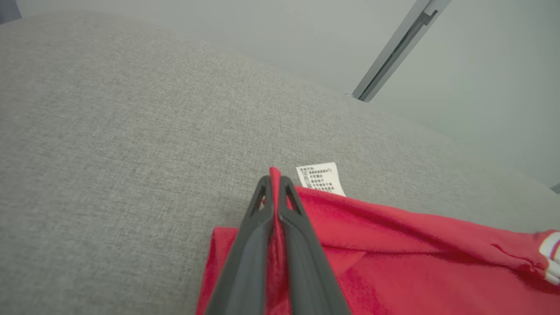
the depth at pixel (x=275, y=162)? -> About 16.6 cm
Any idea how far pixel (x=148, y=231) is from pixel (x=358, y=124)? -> About 24.0 cm
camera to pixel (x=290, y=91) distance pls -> About 25.7 cm
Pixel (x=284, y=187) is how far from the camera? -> About 9.3 cm
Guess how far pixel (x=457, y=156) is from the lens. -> About 31.4 cm
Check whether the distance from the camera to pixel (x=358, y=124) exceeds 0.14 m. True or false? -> True
